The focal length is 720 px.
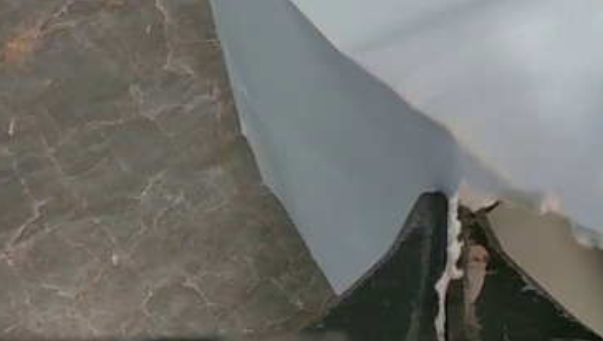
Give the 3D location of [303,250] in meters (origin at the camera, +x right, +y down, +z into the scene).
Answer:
(0.002, 0.037, 0.343)

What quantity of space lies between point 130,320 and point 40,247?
48mm

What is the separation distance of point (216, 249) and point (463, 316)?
0.854 feet

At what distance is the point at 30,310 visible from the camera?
0.326 m

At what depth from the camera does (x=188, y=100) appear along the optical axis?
0.349 meters

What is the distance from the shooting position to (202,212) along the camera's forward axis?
0.340 metres

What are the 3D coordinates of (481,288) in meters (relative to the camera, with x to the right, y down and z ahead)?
(0.024, 0.016, 0.093)

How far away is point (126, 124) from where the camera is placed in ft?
1.128

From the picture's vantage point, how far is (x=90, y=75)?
13.60 inches

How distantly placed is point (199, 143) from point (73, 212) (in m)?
0.059

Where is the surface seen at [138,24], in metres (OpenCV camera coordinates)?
(-0.074, -0.069, 0.352)

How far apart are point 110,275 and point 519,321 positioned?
273mm

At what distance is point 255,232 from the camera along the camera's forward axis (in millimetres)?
342

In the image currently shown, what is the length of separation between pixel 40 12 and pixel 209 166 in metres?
0.102

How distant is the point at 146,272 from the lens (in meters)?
0.334

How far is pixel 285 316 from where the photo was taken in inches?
13.28

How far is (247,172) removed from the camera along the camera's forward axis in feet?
1.132

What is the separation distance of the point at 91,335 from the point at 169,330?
3.0 centimetres
